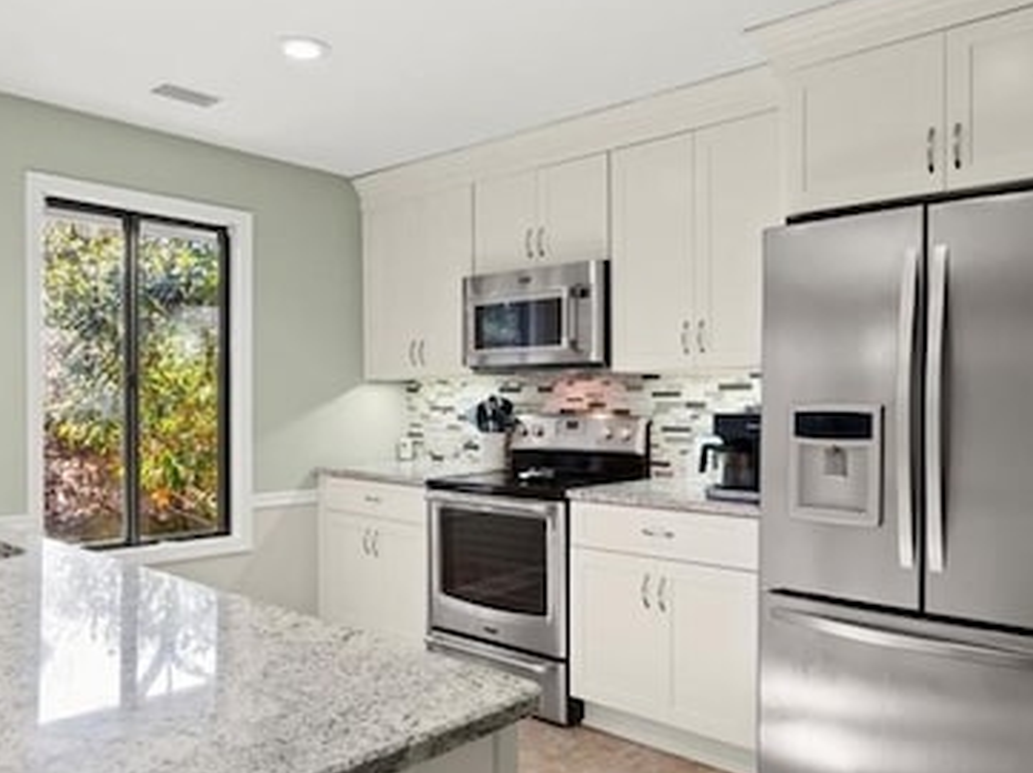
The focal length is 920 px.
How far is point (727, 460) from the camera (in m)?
3.24
